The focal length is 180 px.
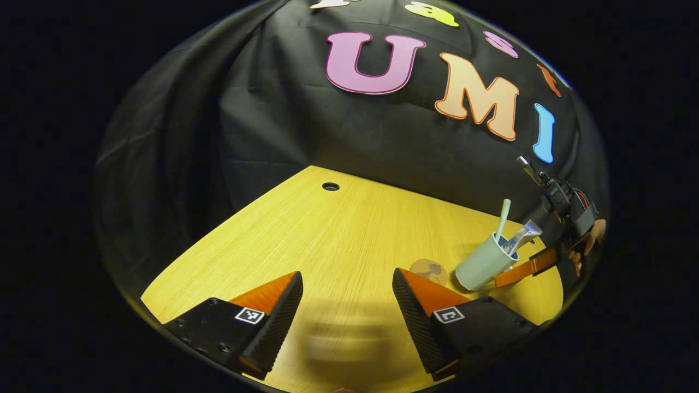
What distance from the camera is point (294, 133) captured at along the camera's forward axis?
564mm

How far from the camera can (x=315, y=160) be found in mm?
632

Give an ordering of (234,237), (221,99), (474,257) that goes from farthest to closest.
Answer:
(221,99)
(234,237)
(474,257)

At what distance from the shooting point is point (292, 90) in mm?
473

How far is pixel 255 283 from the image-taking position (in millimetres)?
203

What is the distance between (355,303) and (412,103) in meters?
0.585

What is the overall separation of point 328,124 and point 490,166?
1.979 ft

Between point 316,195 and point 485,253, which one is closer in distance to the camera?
point 485,253

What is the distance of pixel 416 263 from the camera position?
30.9cm

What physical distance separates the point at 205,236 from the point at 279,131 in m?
0.473

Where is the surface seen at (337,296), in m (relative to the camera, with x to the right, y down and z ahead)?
(-0.018, 0.164, 0.223)

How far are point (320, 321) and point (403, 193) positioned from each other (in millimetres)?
516

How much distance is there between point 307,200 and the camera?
448mm

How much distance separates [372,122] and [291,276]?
532mm

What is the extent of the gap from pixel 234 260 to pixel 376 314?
242mm

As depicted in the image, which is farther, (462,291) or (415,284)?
(462,291)

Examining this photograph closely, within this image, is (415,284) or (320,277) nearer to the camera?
(415,284)

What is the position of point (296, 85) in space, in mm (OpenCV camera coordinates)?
(-180, -444, 461)

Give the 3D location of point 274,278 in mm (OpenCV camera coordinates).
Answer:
(-113, 136, 222)

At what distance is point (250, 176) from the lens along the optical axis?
2.045ft

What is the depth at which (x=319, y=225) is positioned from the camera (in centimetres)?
36.6

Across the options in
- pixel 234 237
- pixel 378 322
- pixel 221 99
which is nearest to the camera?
pixel 378 322

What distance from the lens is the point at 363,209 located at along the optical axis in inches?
18.14
